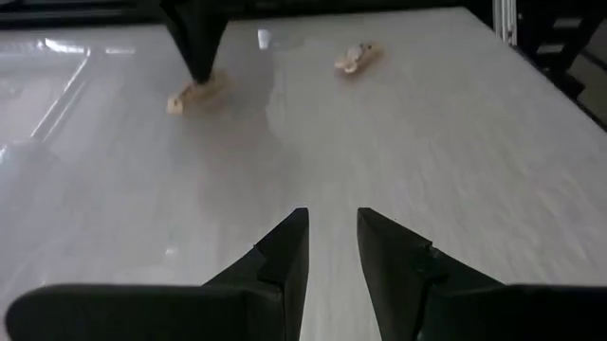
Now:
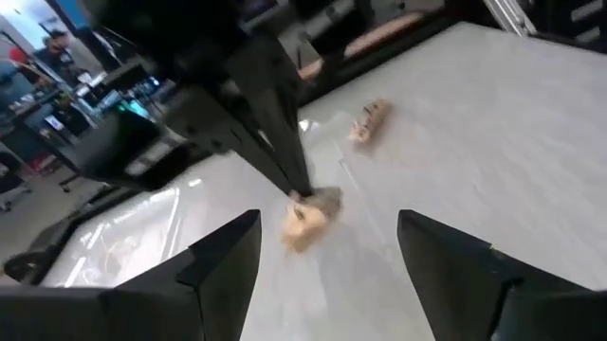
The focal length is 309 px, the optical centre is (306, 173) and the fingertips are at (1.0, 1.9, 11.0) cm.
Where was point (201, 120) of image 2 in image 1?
out of view
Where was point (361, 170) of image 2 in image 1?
[334, 98]
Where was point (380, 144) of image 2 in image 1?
[362, 82]
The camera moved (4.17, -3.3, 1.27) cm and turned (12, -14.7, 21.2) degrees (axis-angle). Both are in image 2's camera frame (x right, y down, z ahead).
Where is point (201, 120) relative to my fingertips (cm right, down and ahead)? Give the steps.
In image 1: out of view, so can't triangulate
Depth ≈ 15.6 cm
Right of the camera = (x - centre x) · depth / focal length = (201 - 306) · 15.6 / 309 = -5.3 cm
Down from the camera = (y - centre y) · depth / focal length = (120 - 173) · 15.6 / 309 = -2.7 cm
From the fingertips = (right, down, depth) - fingertips = (-5.3, -2.7, 15.6) - (1.0, 1.9, 11.0) = (-6.3, -4.6, 4.6) cm
Is that point where the fingertips would close? no
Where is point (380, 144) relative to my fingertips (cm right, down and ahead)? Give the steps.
In image 1: (362, 82)
Lens distortion: small
With the camera's turn undone = (362, 82) rotated by (-12, 14.7, -21.2) degrees = (416, 115)
Parallax in x = 416 - 380 = 36 px
Pixels from centre = 416 - 306 = 110 px
Depth = (focal length · move right - pixels from centre · move ahead) / parallax = (309 · 4.17 - 110 · 1.27) / 36 = (1288.53 - 139.7) / 36 = 1148.83 / 36 = 31.9 cm
Right of the camera = (x - centre x) · depth / focal length = (380 - 306) · 31.9 / 309 = 7.6 cm
Down from the camera = (y - centre y) · depth / focal length = (144 - 173) · 31.9 / 309 = -3.0 cm
From the fingertips = (right, down, depth) - fingertips = (7.6, -3.0, 31.9) - (1.0, 1.9, 11.0) = (6.6, -4.9, 20.9) cm
Is that point where the fingertips would close? no
